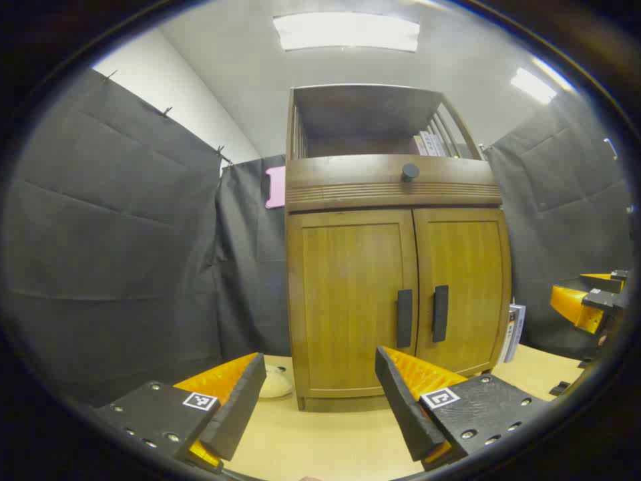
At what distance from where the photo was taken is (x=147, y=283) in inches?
26.75

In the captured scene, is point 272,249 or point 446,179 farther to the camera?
point 272,249

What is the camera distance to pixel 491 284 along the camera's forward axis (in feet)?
1.127

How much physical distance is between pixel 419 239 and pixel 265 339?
3.647 ft

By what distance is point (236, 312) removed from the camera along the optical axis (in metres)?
1.141

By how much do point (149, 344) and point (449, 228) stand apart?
1130 millimetres

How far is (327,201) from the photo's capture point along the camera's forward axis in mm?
430

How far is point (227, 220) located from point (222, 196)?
0.212 meters

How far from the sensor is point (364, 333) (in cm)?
38.5

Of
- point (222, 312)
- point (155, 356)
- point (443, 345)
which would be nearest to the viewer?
point (443, 345)

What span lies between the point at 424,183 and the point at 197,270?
113.4 cm

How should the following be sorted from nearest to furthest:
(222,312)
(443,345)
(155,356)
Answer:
(443,345), (155,356), (222,312)

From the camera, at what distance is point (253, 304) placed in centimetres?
117.4

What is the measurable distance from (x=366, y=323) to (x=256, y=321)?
0.960 metres

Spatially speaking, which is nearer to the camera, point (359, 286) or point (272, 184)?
point (359, 286)

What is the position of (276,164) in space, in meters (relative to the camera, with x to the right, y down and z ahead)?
(-0.319, -0.642, 1.476)

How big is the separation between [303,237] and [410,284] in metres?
0.243

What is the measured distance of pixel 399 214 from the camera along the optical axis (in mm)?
415

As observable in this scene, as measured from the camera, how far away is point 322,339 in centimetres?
39.0

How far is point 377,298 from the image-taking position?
396 millimetres

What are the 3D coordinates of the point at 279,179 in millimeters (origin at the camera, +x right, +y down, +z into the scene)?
(-283, -485, 1416)

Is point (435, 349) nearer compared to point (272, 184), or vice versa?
point (435, 349)

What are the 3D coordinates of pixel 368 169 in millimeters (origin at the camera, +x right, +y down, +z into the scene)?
(105, -176, 436)
